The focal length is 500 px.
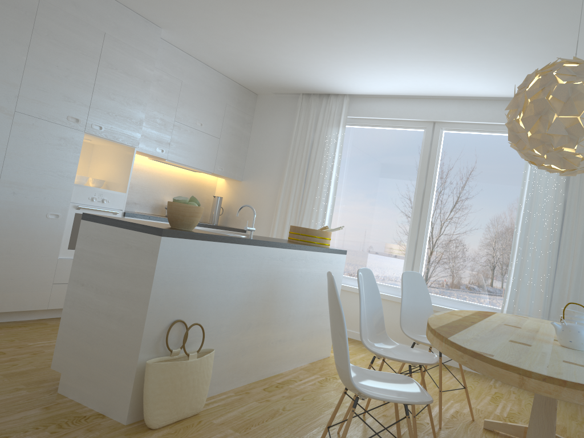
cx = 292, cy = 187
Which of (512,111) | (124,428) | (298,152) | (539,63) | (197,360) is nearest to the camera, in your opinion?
(124,428)

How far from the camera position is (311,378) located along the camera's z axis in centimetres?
372

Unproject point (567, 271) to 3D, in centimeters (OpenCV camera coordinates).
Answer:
(248, 76, 454)

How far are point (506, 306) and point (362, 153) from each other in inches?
88.0

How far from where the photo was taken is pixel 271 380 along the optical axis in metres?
3.51

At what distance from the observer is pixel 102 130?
4.29 m

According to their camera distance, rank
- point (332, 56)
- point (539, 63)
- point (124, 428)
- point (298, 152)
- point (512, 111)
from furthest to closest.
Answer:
point (298, 152) → point (332, 56) → point (539, 63) → point (512, 111) → point (124, 428)

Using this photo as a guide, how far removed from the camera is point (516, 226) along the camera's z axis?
4862 millimetres

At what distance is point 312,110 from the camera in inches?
239

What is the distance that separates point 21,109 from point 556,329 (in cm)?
366

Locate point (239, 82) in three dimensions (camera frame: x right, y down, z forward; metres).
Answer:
(-0.64, -1.27, 6.17)

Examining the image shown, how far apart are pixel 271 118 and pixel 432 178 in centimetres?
218

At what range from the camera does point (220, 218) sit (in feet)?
21.5

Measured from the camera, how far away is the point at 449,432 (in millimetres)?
3074

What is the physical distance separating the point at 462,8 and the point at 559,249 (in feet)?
8.31

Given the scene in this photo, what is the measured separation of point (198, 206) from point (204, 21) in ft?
7.33

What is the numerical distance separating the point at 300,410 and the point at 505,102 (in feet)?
12.1

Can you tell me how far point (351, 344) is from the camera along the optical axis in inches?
203

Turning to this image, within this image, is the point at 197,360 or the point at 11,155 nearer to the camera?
the point at 197,360

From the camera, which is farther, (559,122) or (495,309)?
(495,309)

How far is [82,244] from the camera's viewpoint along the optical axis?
274cm

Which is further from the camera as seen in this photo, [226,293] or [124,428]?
[226,293]

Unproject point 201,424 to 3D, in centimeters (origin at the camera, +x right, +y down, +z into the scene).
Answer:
(-46, 121, 257)
